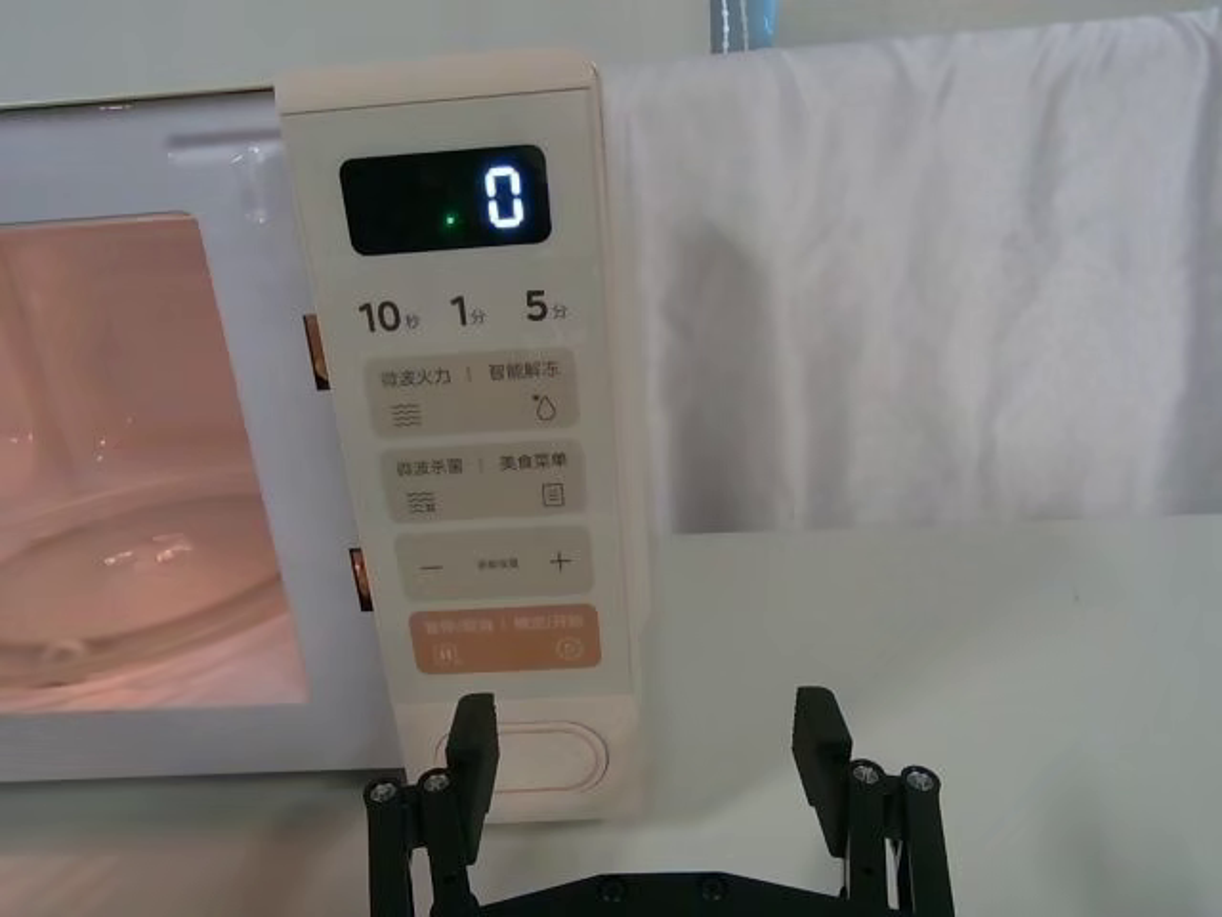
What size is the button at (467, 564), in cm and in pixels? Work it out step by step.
Physical span ~ 5.8 cm
Opposite edges: (400, 568), (591, 559)
Span in the image = sqrt((591 - 400)**2 + (568 - 559)**2) = 191 px
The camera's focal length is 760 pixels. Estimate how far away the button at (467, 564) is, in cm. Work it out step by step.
Depth = focal length * physical span / span in the image = 760 * 5.8 / 191 = 23.1 cm
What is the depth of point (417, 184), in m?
0.192
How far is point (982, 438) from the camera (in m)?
0.546
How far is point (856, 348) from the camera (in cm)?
53.5
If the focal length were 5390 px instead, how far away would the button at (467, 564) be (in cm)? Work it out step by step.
Depth = focal length * physical span / span in the image = 5390 * 5.8 / 191 = 163.7 cm
